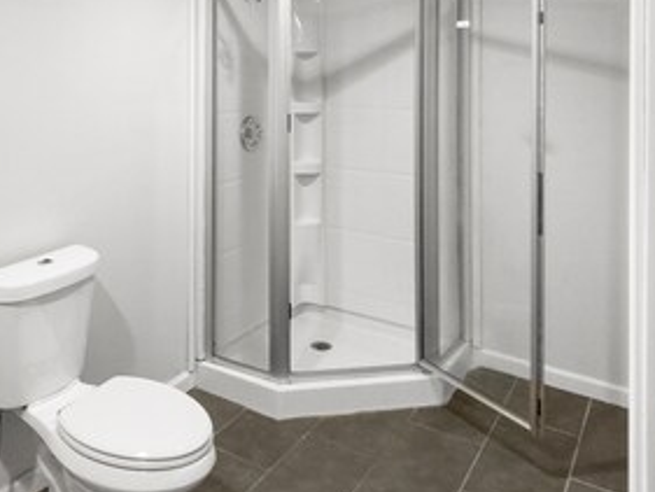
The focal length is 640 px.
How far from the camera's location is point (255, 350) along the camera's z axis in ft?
10.4

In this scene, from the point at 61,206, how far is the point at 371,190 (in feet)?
5.79

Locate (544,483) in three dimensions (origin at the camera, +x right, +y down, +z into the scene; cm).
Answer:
(75, 84, 256)

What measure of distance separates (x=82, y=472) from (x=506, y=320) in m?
2.17

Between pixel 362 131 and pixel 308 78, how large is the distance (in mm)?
417

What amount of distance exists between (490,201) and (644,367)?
2704mm

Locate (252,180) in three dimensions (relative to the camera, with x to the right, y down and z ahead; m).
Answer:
(-0.39, -0.34, 3.16)

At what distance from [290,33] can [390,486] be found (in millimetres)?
1842

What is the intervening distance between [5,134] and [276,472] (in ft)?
5.18

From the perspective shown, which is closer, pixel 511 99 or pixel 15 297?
pixel 15 297

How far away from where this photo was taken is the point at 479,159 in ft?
10.5

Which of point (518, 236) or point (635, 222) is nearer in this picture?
point (635, 222)

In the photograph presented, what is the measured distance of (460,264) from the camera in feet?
10.6

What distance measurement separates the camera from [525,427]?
270 cm

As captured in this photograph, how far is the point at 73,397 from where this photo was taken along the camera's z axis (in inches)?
80.1

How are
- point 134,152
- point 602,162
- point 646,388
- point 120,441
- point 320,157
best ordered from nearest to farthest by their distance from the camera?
point 646,388
point 120,441
point 134,152
point 602,162
point 320,157

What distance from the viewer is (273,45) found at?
2.71m

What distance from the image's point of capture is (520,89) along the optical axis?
9.97 ft

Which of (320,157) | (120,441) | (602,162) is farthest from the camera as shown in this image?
(320,157)

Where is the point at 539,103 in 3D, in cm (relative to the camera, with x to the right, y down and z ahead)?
(75, -53, 238)

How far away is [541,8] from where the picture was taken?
7.68 feet

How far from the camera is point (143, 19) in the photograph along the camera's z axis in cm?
249

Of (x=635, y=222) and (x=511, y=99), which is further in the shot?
(x=511, y=99)
